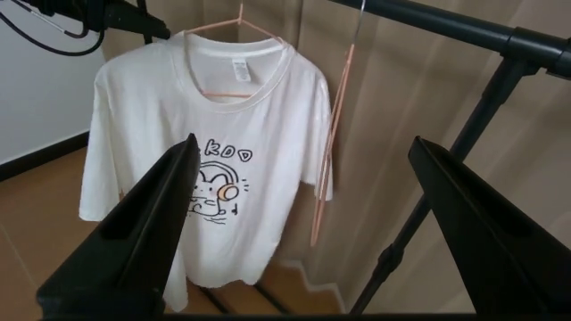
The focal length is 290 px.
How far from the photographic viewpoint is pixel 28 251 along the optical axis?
3.881 ft

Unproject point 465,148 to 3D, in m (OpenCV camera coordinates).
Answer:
(0.211, -0.015, 0.331)

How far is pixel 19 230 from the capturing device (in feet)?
4.08

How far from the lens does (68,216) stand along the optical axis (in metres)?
1.33

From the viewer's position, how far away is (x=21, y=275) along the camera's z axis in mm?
1113

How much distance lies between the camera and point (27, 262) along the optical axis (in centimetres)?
115.0

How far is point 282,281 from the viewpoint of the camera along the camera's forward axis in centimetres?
126.4

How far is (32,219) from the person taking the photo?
129.3 cm

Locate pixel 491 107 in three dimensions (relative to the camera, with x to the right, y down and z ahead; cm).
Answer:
(21.8, -5.6, 29.8)

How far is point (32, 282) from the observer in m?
1.10

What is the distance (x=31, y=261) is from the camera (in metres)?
1.16
